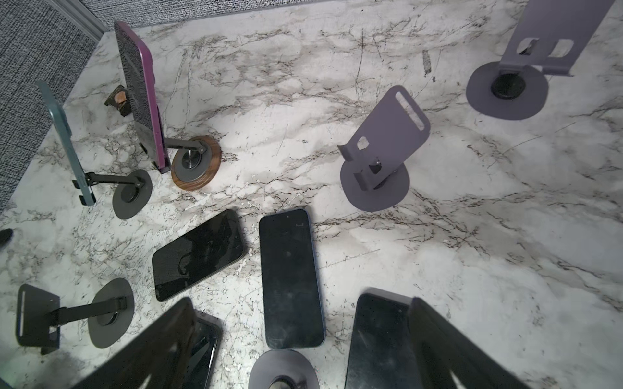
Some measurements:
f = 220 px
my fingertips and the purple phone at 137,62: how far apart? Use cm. 27.9 cm
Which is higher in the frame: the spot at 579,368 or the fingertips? the fingertips
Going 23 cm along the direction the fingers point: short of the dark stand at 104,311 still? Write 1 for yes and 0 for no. 0
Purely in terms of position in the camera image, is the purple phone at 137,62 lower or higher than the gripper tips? higher
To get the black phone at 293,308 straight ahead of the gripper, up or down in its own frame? down
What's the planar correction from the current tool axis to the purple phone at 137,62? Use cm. 17.6 cm to the left and 9.6 cm up
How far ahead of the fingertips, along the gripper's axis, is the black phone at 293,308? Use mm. 108 mm
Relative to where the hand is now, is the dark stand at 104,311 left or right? left
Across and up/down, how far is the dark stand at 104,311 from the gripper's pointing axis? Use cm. 27.7 cm to the left and 18.9 cm down
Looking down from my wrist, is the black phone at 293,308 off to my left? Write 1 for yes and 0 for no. 1
